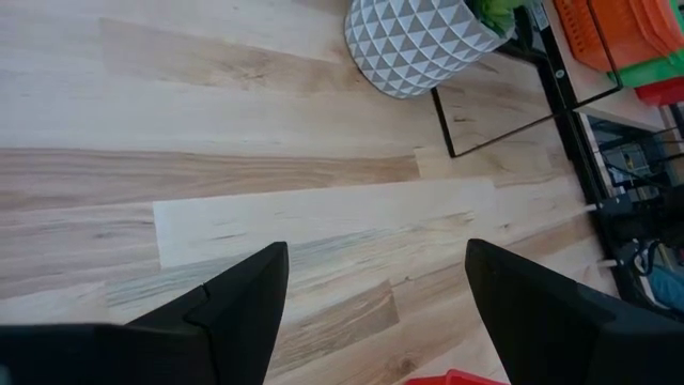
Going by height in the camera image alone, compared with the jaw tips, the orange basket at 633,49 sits higher.
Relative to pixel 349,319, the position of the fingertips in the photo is higher.
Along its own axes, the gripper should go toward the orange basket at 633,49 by 28.1 cm right and 7.6 cm up.
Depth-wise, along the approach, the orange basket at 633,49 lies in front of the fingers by 28.2 cm.
